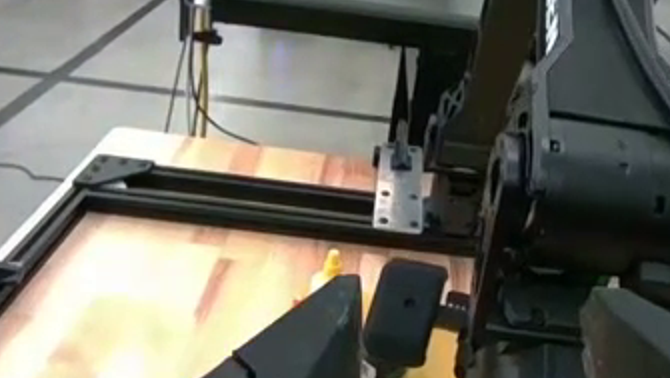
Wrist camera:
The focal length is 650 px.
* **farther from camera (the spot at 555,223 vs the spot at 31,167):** spot at 31,167
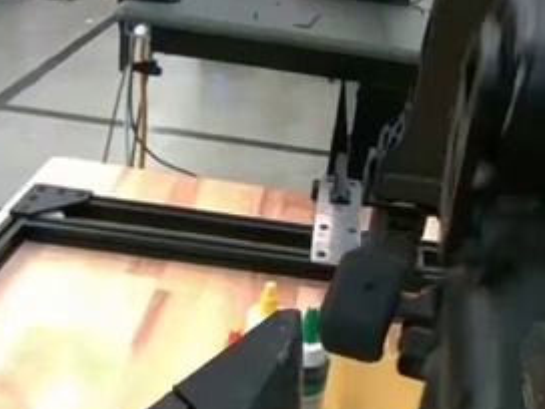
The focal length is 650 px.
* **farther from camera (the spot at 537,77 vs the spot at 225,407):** spot at 537,77
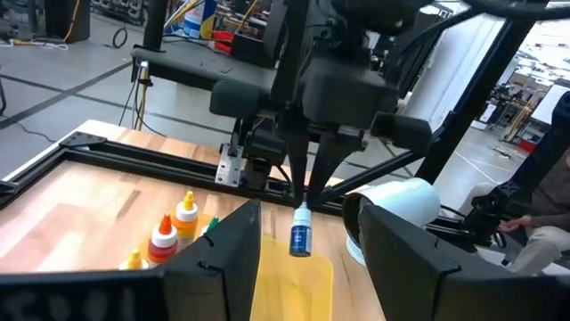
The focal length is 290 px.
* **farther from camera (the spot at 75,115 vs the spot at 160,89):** spot at 160,89
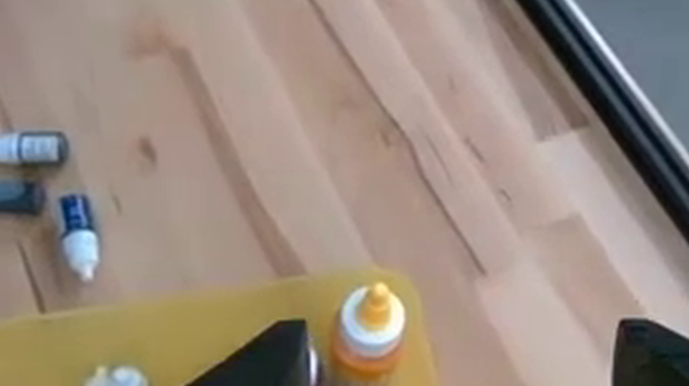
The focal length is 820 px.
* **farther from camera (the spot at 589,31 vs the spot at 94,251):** spot at 589,31
